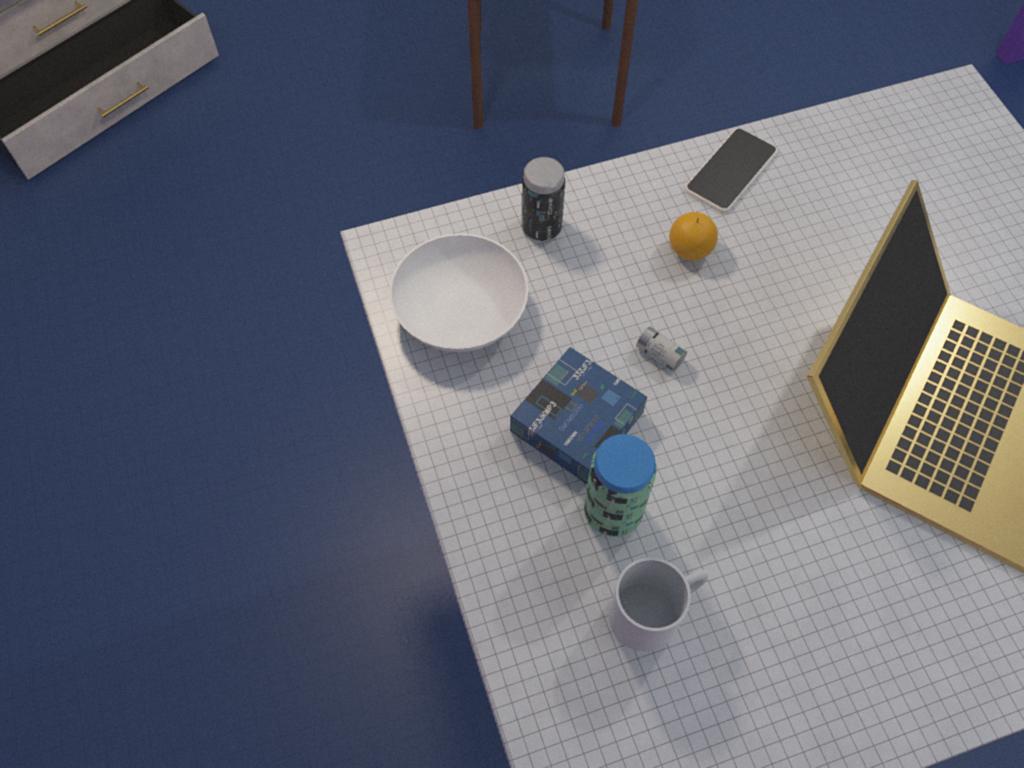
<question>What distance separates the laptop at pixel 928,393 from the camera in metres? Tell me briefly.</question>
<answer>1.28 m or so.</answer>
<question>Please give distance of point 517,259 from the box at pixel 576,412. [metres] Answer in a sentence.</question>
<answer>I get 0.24 m.</answer>
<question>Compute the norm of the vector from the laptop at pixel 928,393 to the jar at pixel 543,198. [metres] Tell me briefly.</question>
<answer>Around 0.57 m.</answer>
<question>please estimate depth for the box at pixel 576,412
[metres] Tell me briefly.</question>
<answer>About 1.23 m.</answer>
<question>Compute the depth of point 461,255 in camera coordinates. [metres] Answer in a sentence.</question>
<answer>It's about 1.37 m away.</answer>
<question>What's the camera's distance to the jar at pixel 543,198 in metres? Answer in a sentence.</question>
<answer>That's 1.32 m.</answer>
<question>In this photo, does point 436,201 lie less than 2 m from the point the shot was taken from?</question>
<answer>No</answer>
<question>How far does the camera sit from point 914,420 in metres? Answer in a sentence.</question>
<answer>Its depth is about 1.26 m.</answer>
